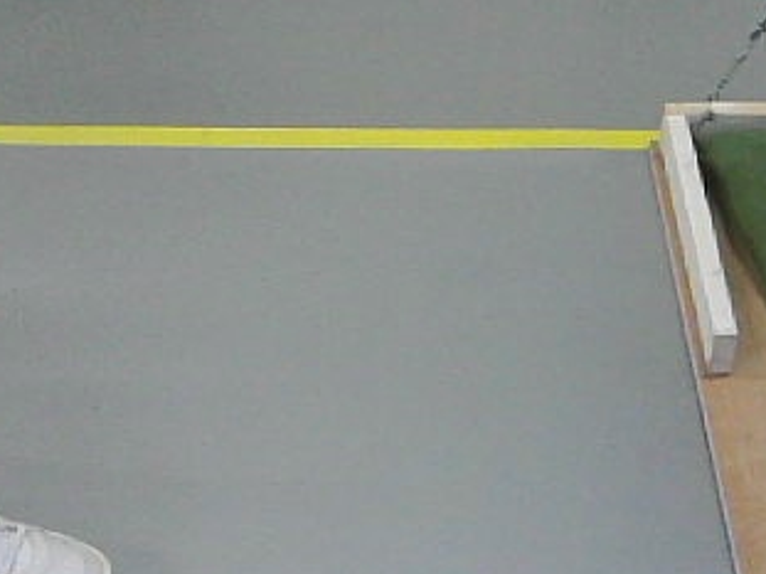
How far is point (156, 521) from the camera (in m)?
1.58
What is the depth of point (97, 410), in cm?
170.7
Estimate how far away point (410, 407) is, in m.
1.72
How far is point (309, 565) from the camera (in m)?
1.55
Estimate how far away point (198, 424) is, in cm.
169.2
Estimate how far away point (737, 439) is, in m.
1.63
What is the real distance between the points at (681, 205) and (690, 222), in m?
0.05
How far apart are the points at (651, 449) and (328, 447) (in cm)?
44.0
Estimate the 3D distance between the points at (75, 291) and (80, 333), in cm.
9.6
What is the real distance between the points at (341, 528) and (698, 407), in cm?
52.6
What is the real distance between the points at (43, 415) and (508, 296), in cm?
70.7
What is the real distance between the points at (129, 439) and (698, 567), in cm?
78.7
